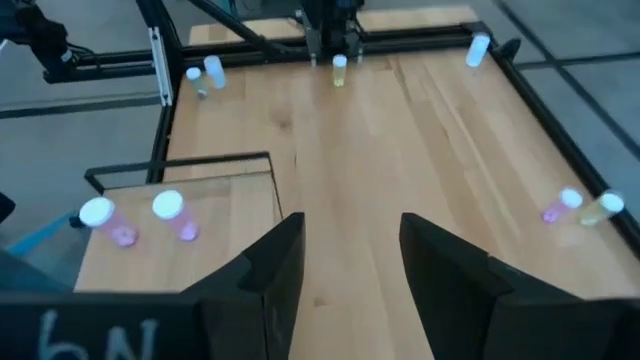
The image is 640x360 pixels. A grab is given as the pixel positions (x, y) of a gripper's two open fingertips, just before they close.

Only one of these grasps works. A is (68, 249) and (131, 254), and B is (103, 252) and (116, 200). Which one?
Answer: B

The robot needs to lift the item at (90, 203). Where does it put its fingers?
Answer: [[89, 244], [133, 207]]

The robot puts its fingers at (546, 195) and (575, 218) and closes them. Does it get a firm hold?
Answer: Yes

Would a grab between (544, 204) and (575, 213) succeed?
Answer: Yes

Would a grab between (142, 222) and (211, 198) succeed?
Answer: Yes

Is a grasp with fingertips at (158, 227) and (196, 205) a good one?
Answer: Yes

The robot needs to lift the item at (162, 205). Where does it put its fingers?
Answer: [[156, 233], [200, 204]]

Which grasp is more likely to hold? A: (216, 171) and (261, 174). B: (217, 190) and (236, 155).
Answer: B

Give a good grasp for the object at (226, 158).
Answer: [[233, 183], [234, 163]]

